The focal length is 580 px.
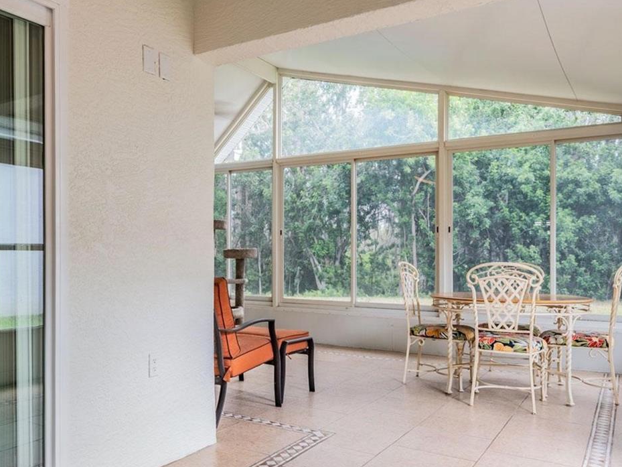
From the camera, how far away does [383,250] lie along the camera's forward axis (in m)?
6.68

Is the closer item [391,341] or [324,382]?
[324,382]

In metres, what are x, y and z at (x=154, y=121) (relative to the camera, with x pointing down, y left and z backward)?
(-0.55, 0.77, -2.80)

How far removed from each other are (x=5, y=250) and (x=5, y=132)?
0.46 meters

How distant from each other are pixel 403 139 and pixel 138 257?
14.6ft

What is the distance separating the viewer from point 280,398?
4.08 m

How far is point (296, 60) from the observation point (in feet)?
21.5

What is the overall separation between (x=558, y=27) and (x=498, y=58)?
909 mm

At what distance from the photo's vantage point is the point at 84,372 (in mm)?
2372

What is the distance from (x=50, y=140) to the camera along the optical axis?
7.36ft

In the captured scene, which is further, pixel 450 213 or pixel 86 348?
pixel 450 213

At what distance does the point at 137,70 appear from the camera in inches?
106

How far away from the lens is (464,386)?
16.3 feet

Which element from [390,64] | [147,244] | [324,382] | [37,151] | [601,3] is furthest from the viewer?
[390,64]

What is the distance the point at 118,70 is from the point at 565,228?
464cm

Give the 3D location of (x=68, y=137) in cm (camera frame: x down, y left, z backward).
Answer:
(-40, 100, -230)

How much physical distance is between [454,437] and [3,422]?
99.0 inches

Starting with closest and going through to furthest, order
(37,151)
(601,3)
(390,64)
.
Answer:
(37,151), (601,3), (390,64)

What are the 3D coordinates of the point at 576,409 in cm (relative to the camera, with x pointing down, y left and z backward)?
(123, -182, -428)

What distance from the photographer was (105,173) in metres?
2.49

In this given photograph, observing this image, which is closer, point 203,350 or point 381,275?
point 203,350

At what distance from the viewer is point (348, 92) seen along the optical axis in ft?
22.6

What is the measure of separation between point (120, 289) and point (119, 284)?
0.03m
